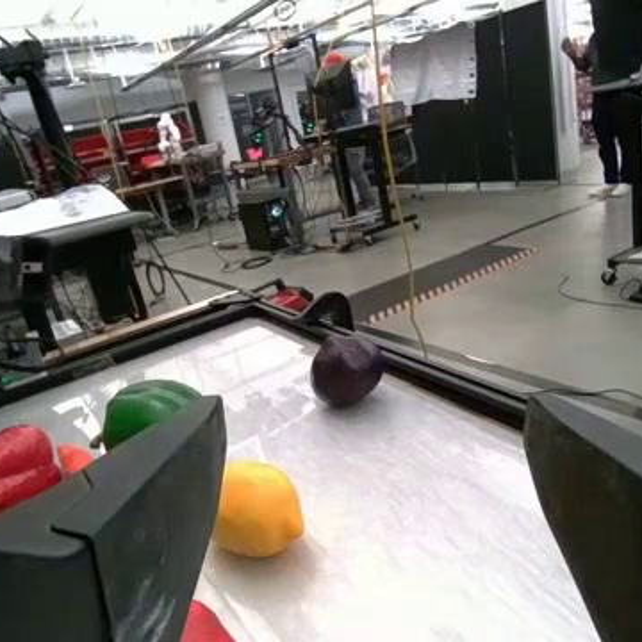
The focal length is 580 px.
Tell me the sideways offset of the yellow lemon at [257, 528] relative to the end effector. Answer: left by 5.0 cm
What up/down adjustment of the end effector, in its own frame, centers it on the yellow lemon at [257, 528]? Answer: down by 17.5 cm
